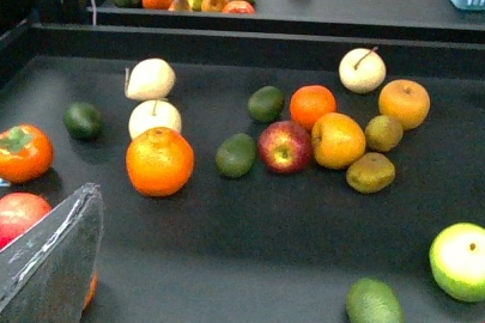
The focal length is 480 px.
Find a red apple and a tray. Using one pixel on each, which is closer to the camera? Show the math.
Red apple: pixel (284, 144), depth ≈ 70.6 cm
Tray: pixel (228, 275), depth ≈ 57.7 cm
Comparison: 57.7 < 70.6
Closer: tray
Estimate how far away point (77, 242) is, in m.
0.09
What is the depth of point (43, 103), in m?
0.90
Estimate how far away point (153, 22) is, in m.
1.14
